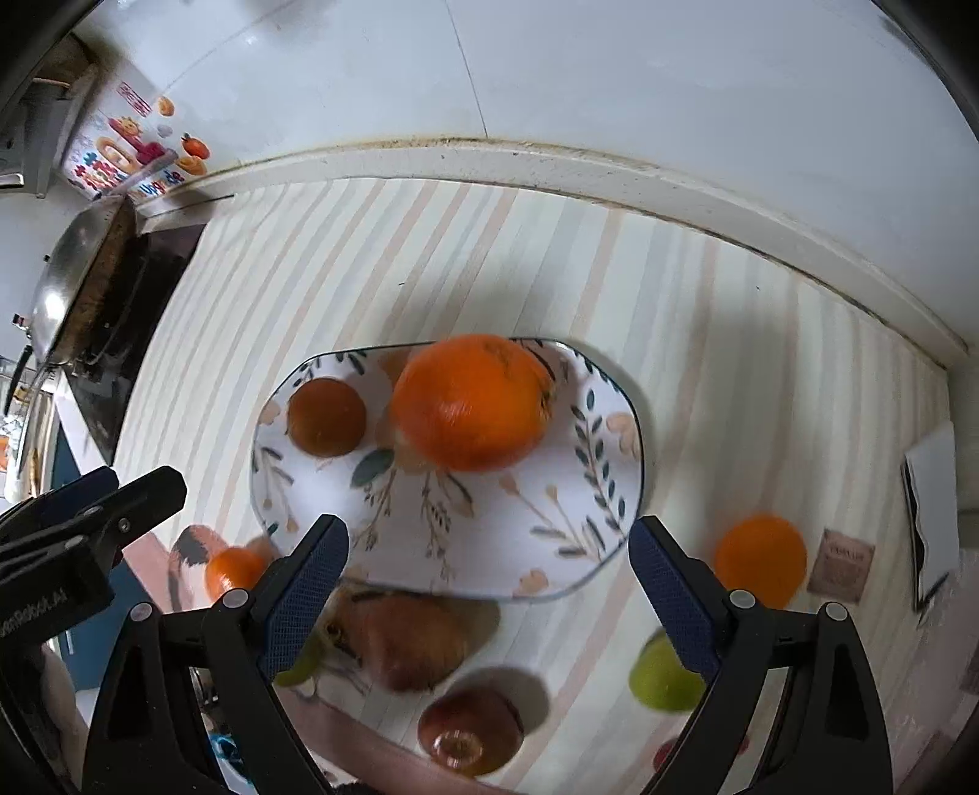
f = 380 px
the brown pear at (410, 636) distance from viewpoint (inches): 7
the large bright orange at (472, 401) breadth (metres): 0.08
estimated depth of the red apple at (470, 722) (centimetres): 17
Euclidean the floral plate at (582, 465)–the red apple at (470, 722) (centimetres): 17
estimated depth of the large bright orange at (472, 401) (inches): 7
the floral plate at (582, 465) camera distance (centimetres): 23
